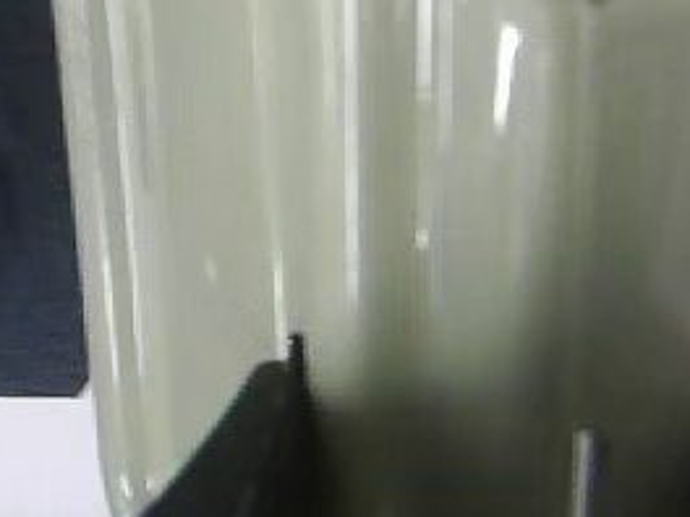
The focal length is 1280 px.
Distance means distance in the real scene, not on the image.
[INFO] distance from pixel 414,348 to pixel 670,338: 1.9 cm
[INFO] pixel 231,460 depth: 9.7 cm
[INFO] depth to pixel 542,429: 9.2 cm
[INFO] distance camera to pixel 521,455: 9.3 cm
